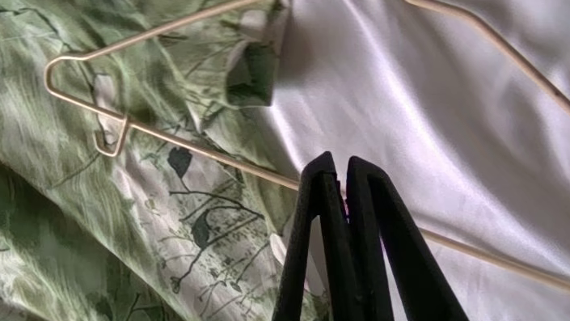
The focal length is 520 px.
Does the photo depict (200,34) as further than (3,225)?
No

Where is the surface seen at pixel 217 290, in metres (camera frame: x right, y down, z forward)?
(-0.043, 0.082, 0.325)

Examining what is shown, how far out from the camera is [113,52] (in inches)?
11.90

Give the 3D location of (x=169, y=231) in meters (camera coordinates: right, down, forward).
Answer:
(-0.072, 0.045, 0.328)

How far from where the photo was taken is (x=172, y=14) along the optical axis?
0.897ft

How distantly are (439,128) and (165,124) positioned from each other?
157mm

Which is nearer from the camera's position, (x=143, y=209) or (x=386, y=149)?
(x=386, y=149)

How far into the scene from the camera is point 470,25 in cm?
21.6

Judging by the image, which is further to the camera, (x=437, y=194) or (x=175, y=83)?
(x=175, y=83)

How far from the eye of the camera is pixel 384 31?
231 millimetres

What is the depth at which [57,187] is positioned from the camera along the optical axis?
14.07 inches

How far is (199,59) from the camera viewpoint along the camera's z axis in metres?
0.259

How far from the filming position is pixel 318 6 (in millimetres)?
239

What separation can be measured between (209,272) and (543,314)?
0.625 ft

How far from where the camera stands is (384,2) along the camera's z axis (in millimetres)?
227

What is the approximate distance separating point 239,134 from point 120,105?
8.8 centimetres

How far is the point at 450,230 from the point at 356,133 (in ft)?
0.213

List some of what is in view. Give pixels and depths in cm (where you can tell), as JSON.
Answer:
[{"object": "hanger", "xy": [542, 279]}, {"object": "shirt", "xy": [27, 207], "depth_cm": 37.2}]
